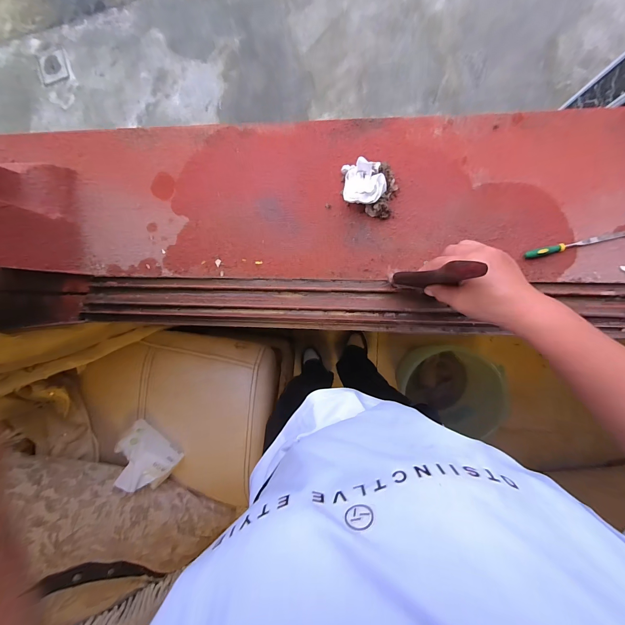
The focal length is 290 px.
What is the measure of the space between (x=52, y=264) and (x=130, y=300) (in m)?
0.128

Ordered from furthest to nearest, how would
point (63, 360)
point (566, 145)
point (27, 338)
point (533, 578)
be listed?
1. point (63, 360)
2. point (27, 338)
3. point (566, 145)
4. point (533, 578)

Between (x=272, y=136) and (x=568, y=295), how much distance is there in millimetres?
515

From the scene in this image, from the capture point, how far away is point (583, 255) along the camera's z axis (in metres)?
0.439

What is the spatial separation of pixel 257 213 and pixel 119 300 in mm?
277

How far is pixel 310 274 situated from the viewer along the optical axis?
47.3 cm

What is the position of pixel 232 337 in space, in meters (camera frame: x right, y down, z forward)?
(-0.227, 0.072, 0.817)

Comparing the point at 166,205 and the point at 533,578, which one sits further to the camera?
the point at 166,205

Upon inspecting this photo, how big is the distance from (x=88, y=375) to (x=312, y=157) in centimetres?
81.5

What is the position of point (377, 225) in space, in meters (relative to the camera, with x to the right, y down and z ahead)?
(0.103, -0.138, 0.463)

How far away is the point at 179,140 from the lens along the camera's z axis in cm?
48.0

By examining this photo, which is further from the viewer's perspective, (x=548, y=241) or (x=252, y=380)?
(x=252, y=380)

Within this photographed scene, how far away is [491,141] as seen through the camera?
1.453 ft

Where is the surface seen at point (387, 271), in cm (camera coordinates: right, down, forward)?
(11.9, -6.5, 46.1)

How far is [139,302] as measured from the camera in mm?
488

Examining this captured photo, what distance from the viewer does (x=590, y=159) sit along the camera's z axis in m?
0.428

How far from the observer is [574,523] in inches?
7.14

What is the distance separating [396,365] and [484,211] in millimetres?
854

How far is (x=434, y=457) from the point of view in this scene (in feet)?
0.703

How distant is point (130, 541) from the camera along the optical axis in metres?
0.710

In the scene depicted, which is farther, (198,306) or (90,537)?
(90,537)

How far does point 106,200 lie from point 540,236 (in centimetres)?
70.5

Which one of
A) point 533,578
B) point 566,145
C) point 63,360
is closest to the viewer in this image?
point 533,578
